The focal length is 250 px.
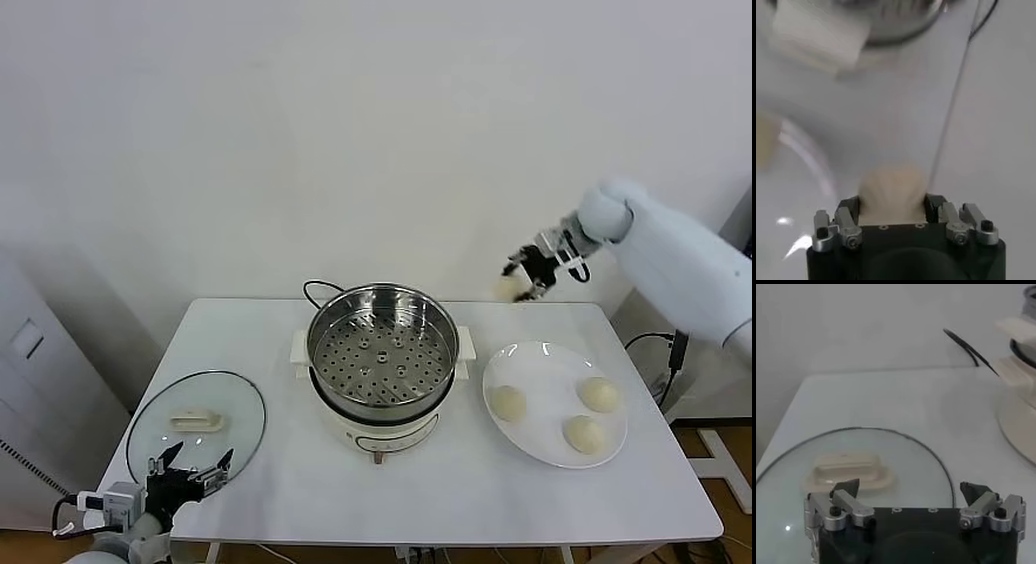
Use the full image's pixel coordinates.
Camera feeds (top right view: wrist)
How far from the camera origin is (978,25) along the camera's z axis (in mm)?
567

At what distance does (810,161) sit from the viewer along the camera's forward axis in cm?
38.5

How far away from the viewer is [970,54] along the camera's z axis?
555 mm

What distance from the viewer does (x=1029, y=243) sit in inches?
24.69

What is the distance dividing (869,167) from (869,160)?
14 mm

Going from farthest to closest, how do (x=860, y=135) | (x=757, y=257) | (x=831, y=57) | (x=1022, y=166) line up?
(x=1022, y=166)
(x=860, y=135)
(x=757, y=257)
(x=831, y=57)

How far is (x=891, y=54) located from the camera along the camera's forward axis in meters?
0.47

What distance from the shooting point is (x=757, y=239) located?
1.151 feet

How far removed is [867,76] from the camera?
1.466 ft

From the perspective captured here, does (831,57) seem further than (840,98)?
No

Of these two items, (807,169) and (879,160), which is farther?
(879,160)

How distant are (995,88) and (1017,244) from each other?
0.37 m

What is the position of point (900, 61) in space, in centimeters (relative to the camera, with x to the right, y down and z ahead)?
(0.7, -14.8, 47.9)

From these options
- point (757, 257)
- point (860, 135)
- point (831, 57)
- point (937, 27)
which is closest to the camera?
point (831, 57)

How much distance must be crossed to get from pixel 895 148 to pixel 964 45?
279 mm

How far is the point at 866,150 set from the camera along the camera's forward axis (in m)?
0.44

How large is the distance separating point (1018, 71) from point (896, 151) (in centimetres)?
38.0

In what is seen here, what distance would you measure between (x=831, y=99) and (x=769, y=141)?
0.388 ft

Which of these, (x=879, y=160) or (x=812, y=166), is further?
(x=879, y=160)

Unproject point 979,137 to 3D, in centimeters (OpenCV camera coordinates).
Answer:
(18.3, -0.6, 56.4)

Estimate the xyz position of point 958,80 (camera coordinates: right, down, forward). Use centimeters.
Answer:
(13.2, -12.6, 54.3)

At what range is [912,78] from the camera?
49.1 cm
